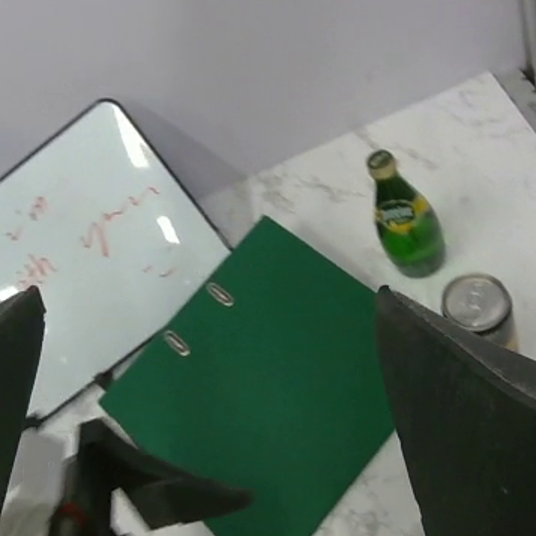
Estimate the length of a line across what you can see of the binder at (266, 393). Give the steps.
True size ≈ 27.6 cm
Opposite edges: (178, 313), (357, 475)
Apparent size = sqrt((357 - 178)^2 + (475 - 313)^2) = 241 px
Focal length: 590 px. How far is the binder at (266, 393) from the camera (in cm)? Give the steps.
Depth = focal length * true size / apparent size = 590 * 27.6 / 241 = 67.6 cm
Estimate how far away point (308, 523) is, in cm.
58.4
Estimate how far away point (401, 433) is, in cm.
12.8
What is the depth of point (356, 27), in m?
0.762
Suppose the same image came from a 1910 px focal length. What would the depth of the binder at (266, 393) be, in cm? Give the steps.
Depth = focal length * true size / apparent size = 1910 * 27.6 / 241 = 218.7 cm
